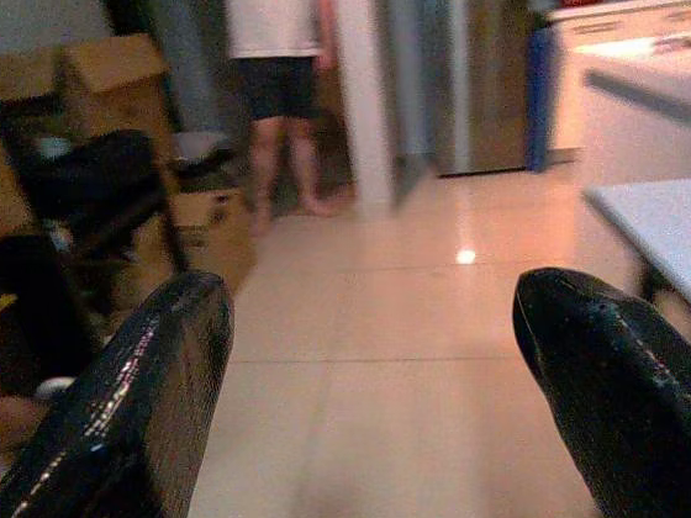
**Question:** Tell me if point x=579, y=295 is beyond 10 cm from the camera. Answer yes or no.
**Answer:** no

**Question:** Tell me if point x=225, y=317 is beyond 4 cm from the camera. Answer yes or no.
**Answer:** yes

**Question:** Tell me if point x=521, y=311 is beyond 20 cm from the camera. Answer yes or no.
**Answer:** no

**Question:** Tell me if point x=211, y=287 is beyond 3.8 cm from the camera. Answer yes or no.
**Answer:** yes

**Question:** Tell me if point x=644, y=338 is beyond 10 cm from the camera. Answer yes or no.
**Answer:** no

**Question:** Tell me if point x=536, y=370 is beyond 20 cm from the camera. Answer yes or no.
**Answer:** no

